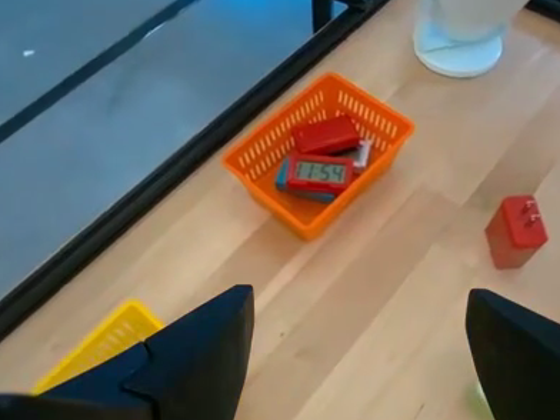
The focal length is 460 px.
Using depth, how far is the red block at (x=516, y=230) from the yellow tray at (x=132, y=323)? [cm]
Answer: 32.2 cm
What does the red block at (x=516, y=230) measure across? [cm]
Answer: 5.1 cm
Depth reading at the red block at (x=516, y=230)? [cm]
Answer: 38.4 cm
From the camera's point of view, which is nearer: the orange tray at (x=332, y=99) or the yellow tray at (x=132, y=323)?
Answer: The yellow tray
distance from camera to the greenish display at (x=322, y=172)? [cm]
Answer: 44.4 cm
